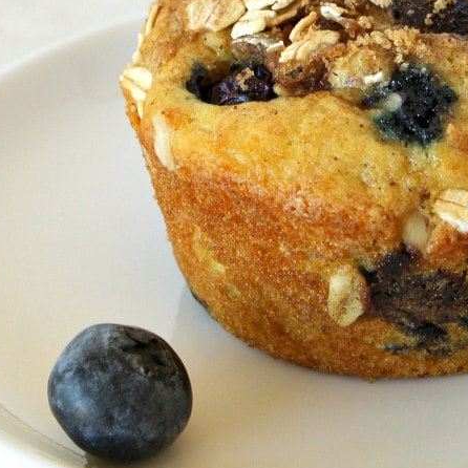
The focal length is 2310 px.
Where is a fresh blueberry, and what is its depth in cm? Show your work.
Position in the image: (120, 392)
Edge pixels: (57, 358), (183, 427)
Apparent size = sqrt((183 - 57)^2 + (427 - 358)^2) = 144 px
Actual size: about 1.7 cm
Depth = focal length * actual size / apparent size = 2310 * 1.7 / 144 = 27.3 cm
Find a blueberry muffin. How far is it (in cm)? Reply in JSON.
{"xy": [394, 148], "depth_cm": 29.3}
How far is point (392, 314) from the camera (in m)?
0.297
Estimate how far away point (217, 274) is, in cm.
30.5
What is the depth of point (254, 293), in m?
0.302
